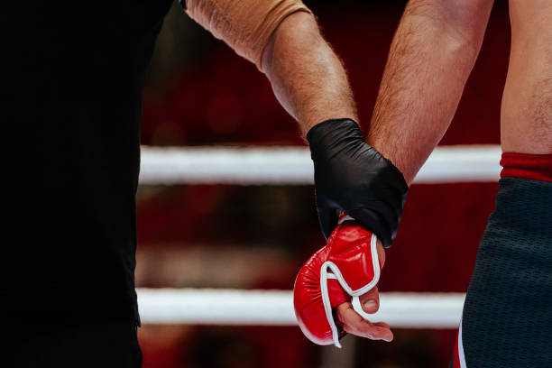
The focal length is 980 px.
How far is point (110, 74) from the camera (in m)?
1.361
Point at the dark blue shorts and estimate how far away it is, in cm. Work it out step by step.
Location: (510, 284)
Endpoints: (498, 367), (529, 179)
Span in the image = sqrt((529 - 498)^2 + (367 - 179)^2) = 191 px
True span ≈ 25.0 cm
Distance from the camera = focal length * true span / span in the image = 980 * 25.0 / 191 = 128.3 cm
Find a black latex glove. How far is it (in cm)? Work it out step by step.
Location: (354, 180)
Endpoints: (318, 124), (392, 238)
Span in the image = sqrt((392 - 318)^2 + (238 - 124)^2) = 136 px
True span ≈ 19.0 cm
Distance from the camera = focal length * true span / span in the image = 980 * 19.0 / 136 = 136.9 cm
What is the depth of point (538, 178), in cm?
131.3
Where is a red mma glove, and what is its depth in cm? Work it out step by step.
Location: (335, 280)
Endpoints: (308, 337), (363, 227)
Span in the image = sqrt((363 - 308)^2 + (337 - 227)^2) = 123 px
True span ≈ 16.8 cm
Distance from the camera = focal length * true span / span in the image = 980 * 16.8 / 123 = 133.9 cm
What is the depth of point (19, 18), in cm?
133.0
